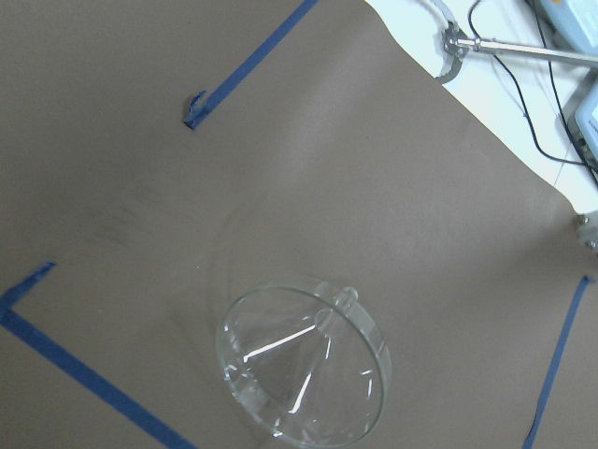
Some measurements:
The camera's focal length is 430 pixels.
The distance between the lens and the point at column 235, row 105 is 35.4 centimeters.
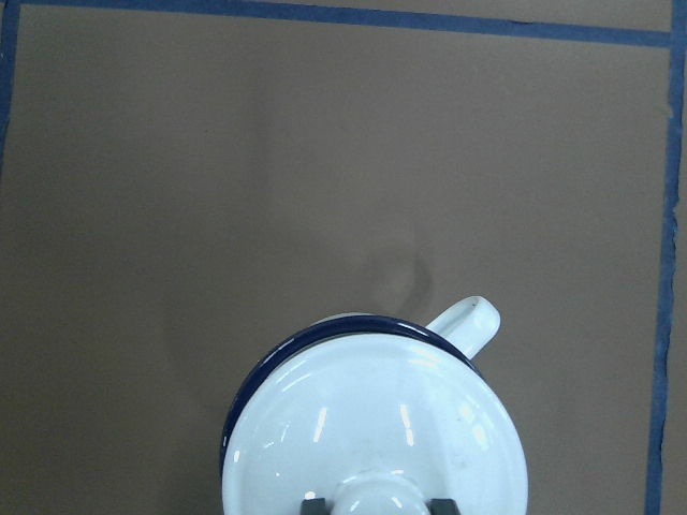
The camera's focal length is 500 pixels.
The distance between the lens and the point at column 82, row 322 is 29.2 centimeters.
